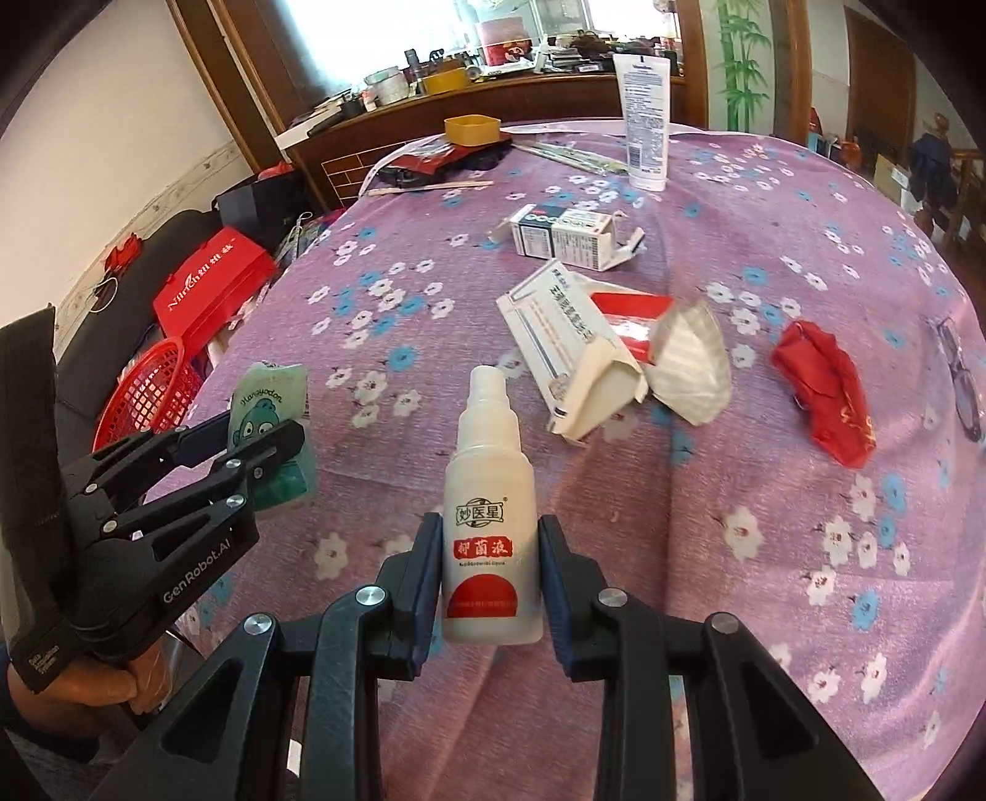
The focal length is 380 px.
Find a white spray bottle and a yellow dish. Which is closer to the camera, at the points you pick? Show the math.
White spray bottle: at (490, 493), depth: about 11.0 cm
Yellow dish: at (472, 130), depth: about 38.6 cm
Compare the depths: 11.0 < 38.6
Answer: white spray bottle
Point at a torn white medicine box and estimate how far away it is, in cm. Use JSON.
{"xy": [555, 333], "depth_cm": 20.3}
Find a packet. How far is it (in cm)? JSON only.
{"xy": [272, 413], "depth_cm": 16.6}
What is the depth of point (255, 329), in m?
0.344
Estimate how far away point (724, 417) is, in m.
0.180
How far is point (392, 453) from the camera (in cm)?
22.1
